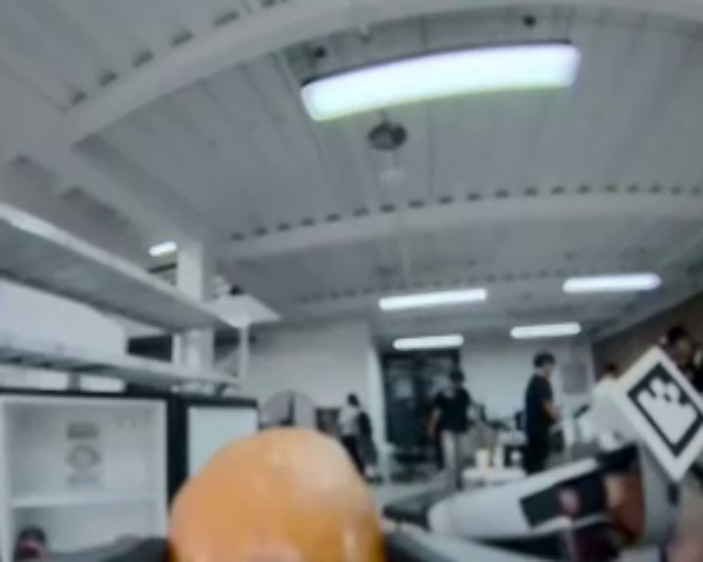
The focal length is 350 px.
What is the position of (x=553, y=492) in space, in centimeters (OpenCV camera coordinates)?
(11.7, 10.8, 16.6)

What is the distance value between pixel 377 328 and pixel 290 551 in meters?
5.455

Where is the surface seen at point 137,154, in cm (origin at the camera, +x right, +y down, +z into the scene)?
(-135.3, -90.6, 208.2)

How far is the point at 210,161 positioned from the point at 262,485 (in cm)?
256.4

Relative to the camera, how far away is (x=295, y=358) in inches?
205.75

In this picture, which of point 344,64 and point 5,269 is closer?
point 5,269

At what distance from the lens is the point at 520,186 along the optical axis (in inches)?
114.20

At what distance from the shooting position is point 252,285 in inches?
154.27

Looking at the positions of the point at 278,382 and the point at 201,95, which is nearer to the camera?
the point at 201,95

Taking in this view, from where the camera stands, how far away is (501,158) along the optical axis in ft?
8.469

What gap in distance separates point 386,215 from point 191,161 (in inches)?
63.40

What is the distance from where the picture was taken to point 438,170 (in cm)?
268.5

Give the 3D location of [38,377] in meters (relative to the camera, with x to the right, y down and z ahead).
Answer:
(-3.875, 1.042, 3.235)

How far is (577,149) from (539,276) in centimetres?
244.2

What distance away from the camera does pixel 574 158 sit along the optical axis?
2557mm

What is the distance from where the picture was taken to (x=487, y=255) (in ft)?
13.210

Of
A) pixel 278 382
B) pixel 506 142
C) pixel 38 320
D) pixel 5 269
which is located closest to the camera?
pixel 5 269

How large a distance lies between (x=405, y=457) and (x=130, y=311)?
471.2 cm

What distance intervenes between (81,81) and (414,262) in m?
3.468

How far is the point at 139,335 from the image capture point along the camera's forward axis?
406.0cm

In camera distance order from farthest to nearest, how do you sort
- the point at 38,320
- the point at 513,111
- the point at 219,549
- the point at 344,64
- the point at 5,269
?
the point at 38,320
the point at 513,111
the point at 344,64
the point at 5,269
the point at 219,549

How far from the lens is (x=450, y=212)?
3.024 metres

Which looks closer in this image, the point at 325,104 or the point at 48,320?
the point at 325,104
